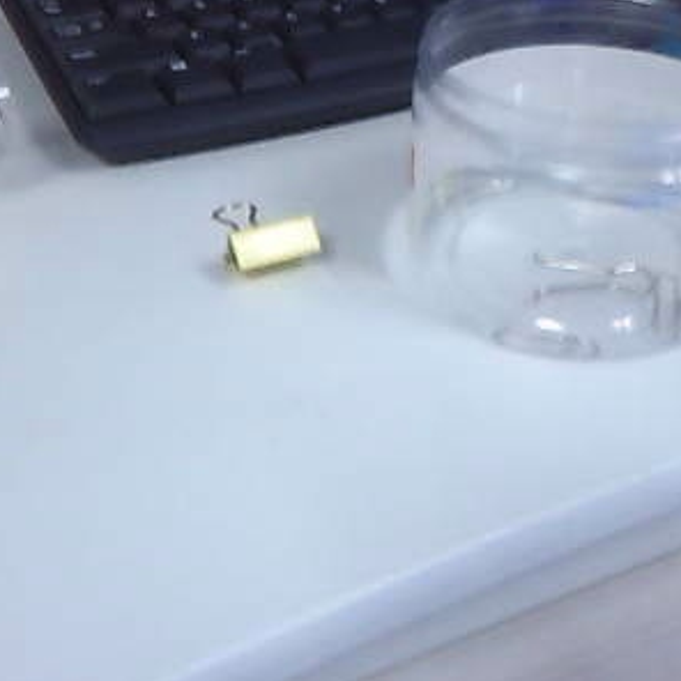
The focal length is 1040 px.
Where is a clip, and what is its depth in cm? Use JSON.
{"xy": [268, 247], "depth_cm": 30.1}
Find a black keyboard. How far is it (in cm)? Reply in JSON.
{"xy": [176, 35], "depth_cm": 37.9}
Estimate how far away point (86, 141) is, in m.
0.343
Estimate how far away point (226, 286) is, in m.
0.303
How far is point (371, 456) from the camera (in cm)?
25.1
